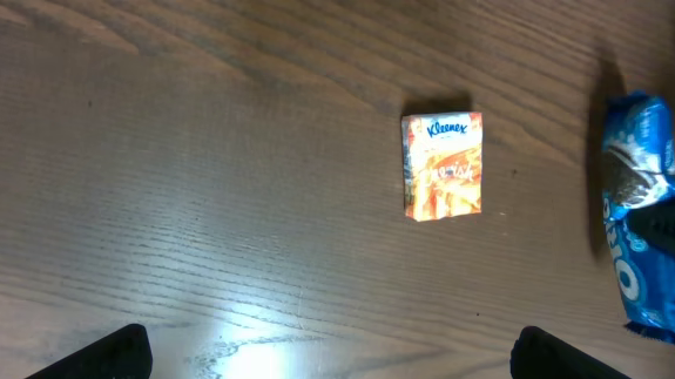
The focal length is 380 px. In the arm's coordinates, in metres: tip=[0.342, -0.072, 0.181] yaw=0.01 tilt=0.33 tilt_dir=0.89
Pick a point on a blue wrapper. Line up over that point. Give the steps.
Blue wrapper: pixel (659, 279)
Going straight down, the gripper lands at: (270, 207)
Error right in the picture ≈ 0.277 m
Error up in the picture ≈ -0.049 m
Picture right, in the arm's axes = (cos(yaw), sin(yaw)) = (cos(0.01), sin(0.01)) = (1.000, 0.010)
Picture up, in the arm's axes = (-sin(yaw), cos(yaw)) = (-0.010, 1.000)
Move = error right × picture right + error up × picture up = 0.277 × (1.000, 0.010) + (-0.049) × (-0.010, 1.000) = (0.277, -0.046) m
Target = tip + move = (0.342, -0.072) + (0.277, -0.046) = (0.619, -0.118) m
Distance to move = √(0.277² + (-0.046)²) = 0.281 m
Lined up already (within 0.02 m)? 0.281 ≥ 0.02, so no
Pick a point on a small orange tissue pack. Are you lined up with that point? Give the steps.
Small orange tissue pack: pixel (441, 136)
Going straight down, the gripper lands at: (270, 207)
Error right in the picture ≈ 0.115 m
Error up in the picture ≈ 0.052 m
Picture right, in the arm's axes = (cos(yaw), sin(yaw)) = (cos(0.01), sin(0.01)) = (1.000, 0.010)
Picture up, in the arm's axes = (-sin(yaw), cos(yaw)) = (-0.010, 1.000)
Move = error right × picture right + error up × picture up = 0.115 × (1.000, 0.010) + 0.052 × (-0.010, 1.000) = (0.114, 0.053) m
Target = tip + move = (0.342, -0.072) + (0.114, 0.053) = (0.456, -0.019) m
Distance to move = √(0.114² + 0.053²) = 0.126 m
Lined up (within 0.02 m)? 0.126 ≥ 0.02, so no
